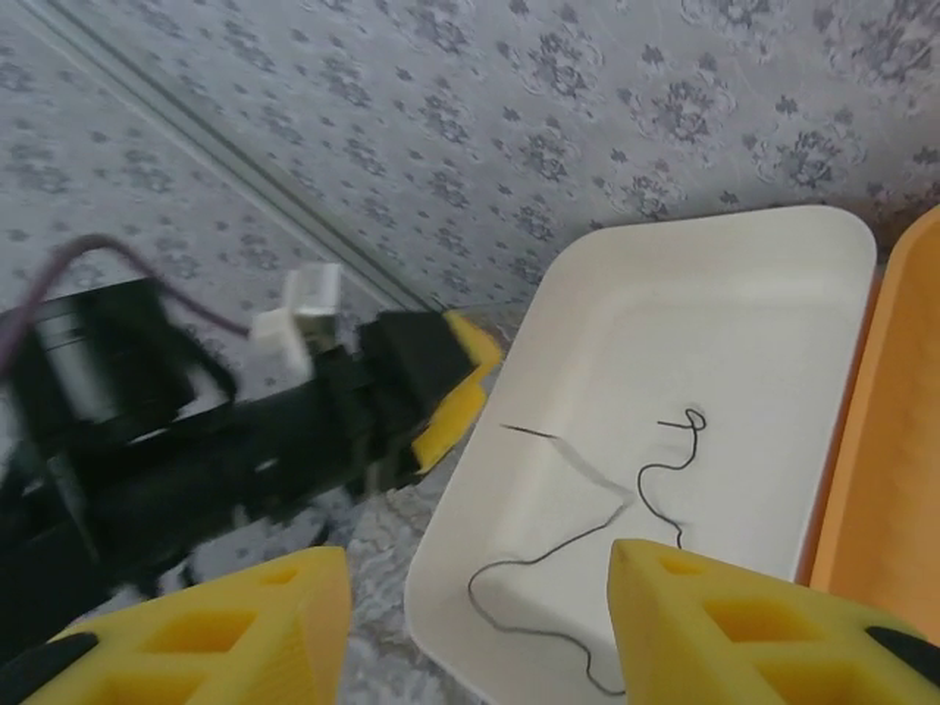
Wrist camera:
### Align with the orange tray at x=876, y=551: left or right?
right

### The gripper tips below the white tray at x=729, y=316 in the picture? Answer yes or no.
yes

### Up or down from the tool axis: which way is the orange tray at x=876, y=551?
down

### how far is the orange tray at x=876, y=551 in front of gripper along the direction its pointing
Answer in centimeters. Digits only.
15.1

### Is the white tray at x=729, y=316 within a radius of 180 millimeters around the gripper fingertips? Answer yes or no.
no

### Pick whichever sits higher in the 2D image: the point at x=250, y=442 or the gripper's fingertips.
the point at x=250, y=442

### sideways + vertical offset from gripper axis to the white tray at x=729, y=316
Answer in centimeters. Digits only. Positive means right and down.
[20.6, 9.6]

